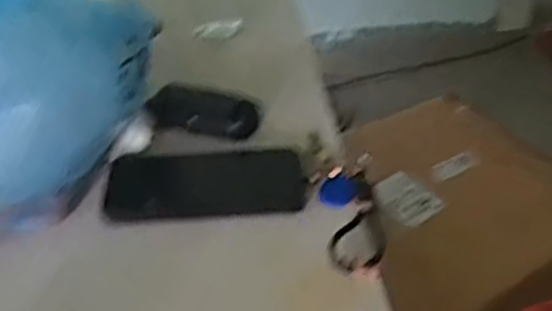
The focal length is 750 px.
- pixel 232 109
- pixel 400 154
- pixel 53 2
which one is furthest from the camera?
pixel 400 154

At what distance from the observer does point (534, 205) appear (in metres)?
1.171

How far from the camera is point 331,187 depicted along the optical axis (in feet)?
2.073

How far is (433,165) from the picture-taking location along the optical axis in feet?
4.030

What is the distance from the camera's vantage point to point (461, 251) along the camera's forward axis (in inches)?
50.48

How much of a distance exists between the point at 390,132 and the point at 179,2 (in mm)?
506

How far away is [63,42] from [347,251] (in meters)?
0.276

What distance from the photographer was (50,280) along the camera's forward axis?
572mm

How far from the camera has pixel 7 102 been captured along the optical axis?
0.570m

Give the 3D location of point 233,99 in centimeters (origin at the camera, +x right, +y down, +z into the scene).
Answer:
(-3.9, -5.1, 69.8)

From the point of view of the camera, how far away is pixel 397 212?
3.764 feet

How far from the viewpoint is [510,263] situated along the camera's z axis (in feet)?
4.137

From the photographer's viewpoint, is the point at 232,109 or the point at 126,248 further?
the point at 232,109

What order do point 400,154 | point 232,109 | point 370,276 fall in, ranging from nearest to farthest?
point 370,276 → point 232,109 → point 400,154

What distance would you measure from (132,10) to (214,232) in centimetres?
22.2

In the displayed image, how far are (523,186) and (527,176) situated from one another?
1.8 centimetres

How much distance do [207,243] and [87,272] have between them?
0.299 ft

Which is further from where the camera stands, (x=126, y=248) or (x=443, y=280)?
(x=443, y=280)

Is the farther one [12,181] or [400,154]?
[400,154]

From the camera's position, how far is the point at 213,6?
0.824 m

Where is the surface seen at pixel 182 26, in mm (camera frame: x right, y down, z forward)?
(-103, -142, 836)

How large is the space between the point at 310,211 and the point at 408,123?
0.619 metres

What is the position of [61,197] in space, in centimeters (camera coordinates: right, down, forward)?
(-16.9, 3.3, 60.6)
